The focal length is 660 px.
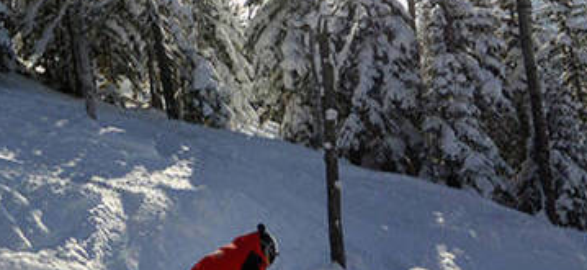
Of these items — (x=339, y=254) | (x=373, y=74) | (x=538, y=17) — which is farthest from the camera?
(x=538, y=17)

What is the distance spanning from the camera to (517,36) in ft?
84.2

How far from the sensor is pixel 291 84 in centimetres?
2107

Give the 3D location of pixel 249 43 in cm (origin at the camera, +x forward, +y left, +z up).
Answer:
(2155, 149, 301)

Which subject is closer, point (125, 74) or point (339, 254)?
point (339, 254)

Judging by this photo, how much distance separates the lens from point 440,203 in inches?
660

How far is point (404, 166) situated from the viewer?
71.5ft

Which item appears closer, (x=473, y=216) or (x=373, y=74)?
(x=473, y=216)

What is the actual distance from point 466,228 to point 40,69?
791 inches

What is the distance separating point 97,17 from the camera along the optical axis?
797 inches

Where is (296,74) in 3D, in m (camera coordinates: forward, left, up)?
(20.91, -0.04, 1.91)

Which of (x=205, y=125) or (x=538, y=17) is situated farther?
(x=538, y=17)

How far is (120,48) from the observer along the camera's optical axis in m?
22.1

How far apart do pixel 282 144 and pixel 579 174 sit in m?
10.7

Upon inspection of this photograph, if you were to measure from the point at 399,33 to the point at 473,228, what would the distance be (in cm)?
750

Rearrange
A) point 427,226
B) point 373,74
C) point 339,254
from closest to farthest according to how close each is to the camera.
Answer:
point 339,254
point 427,226
point 373,74

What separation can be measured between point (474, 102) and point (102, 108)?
12071 millimetres

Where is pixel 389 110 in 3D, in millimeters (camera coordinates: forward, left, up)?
(21354, -2958, 779)

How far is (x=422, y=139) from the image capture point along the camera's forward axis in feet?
71.9

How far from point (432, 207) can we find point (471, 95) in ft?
21.9

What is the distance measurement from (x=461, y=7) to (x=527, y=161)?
19.0ft

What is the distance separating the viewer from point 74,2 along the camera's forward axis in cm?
1602

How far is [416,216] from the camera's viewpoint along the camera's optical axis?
15.5 meters
